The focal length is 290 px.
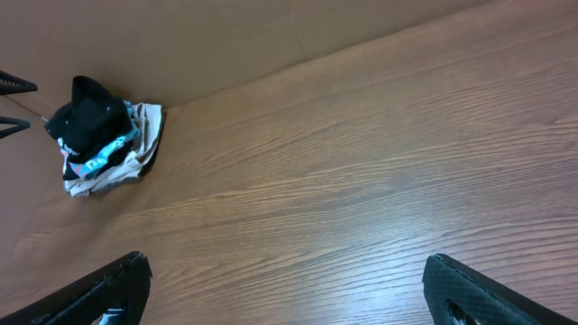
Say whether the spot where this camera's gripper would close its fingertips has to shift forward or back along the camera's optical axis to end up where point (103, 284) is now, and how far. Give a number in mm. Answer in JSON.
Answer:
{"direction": "back", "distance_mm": 23}

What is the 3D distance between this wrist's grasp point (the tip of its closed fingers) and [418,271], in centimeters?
42.7

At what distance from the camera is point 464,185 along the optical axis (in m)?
0.491

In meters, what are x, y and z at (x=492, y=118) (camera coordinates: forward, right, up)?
(0.538, 0.383, 0.079)

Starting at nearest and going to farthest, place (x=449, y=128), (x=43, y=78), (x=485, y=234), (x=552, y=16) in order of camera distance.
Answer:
(x=485, y=234) < (x=449, y=128) < (x=552, y=16) < (x=43, y=78)

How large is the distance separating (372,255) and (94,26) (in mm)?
824

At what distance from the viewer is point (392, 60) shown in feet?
2.343

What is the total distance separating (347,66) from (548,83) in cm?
41.0

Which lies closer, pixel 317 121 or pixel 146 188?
pixel 317 121

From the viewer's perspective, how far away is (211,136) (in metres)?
0.806

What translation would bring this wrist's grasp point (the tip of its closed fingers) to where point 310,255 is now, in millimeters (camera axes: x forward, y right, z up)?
(429, 43, -133)

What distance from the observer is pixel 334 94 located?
0.721m

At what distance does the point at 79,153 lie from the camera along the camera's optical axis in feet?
2.462

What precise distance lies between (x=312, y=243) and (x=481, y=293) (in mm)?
480

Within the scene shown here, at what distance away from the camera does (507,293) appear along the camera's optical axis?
0.066 m

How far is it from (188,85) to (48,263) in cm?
61.4

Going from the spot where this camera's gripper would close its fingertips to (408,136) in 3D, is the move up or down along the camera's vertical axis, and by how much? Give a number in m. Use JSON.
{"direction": "up", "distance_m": 0.084}

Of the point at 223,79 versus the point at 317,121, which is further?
the point at 223,79

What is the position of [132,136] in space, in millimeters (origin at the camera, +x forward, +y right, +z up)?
(796, -420, 67)

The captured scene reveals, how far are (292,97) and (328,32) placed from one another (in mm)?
197

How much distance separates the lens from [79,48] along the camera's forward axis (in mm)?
765

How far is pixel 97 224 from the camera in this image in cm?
78.1

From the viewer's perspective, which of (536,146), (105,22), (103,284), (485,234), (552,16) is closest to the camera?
(103,284)

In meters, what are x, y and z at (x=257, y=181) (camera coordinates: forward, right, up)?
(0.662, -0.064, -0.044)

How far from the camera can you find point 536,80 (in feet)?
1.792

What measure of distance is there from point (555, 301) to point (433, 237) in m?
0.155

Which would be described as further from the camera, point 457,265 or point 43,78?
point 43,78
